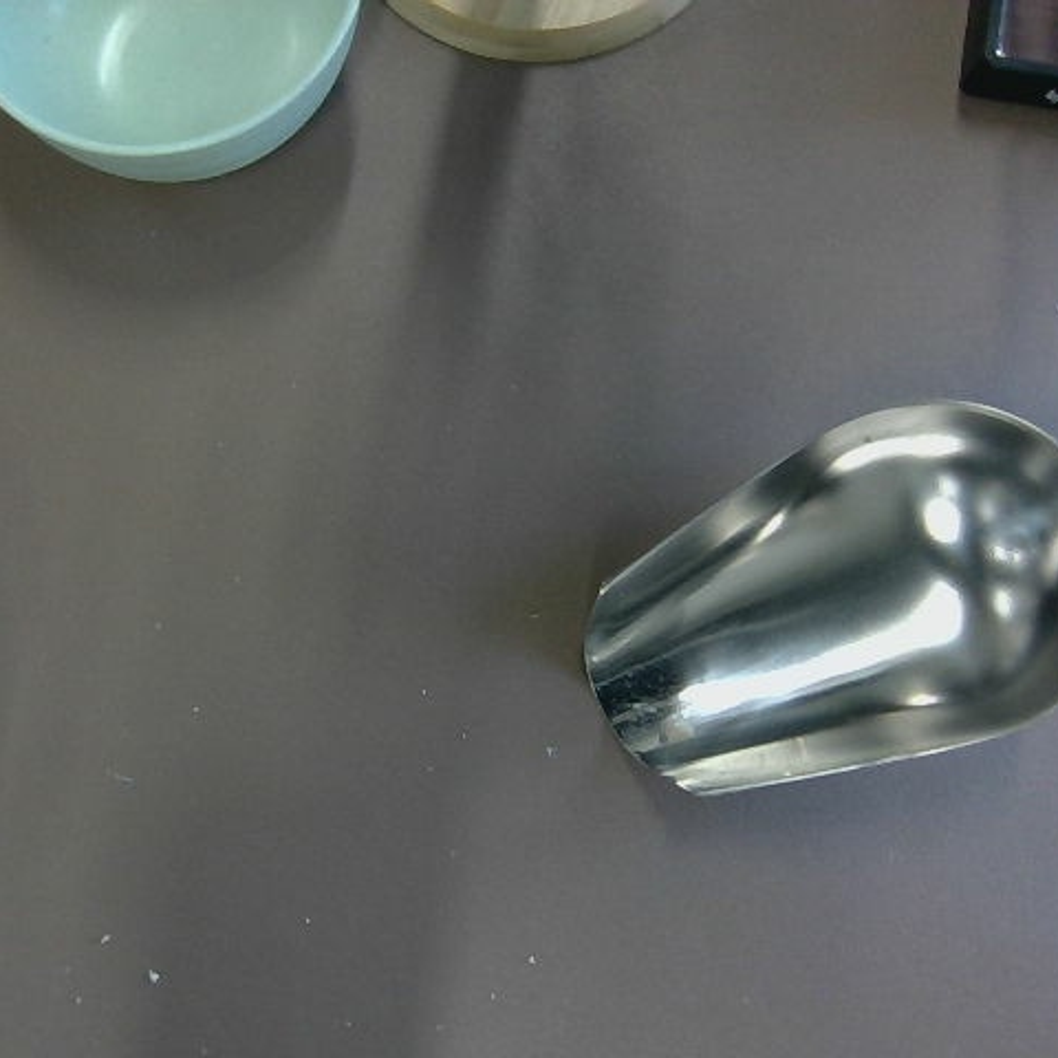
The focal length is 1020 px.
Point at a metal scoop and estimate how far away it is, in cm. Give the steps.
Position in the image: (845, 598)
Edges: (812, 444), (875, 762)
Apparent size = √((875 - 812)² + (762 - 444)²) = 324 px
Physical size ≈ 9.7 cm
Depth = focal length · physical size / apparent size = 1020 · 9.7 / 324 = 30.5 cm
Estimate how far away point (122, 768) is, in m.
0.331
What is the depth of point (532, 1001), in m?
0.311
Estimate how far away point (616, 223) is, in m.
0.352
